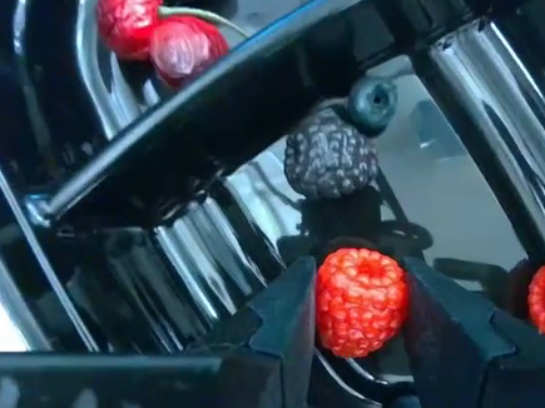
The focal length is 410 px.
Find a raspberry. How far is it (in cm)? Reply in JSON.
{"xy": [358, 302], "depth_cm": 9.6}
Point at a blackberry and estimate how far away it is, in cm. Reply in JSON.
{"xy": [331, 164], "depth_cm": 12.1}
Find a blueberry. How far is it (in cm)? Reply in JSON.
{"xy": [373, 103], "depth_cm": 13.0}
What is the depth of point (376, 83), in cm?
13.0
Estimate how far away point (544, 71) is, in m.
0.130
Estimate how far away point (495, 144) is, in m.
0.140
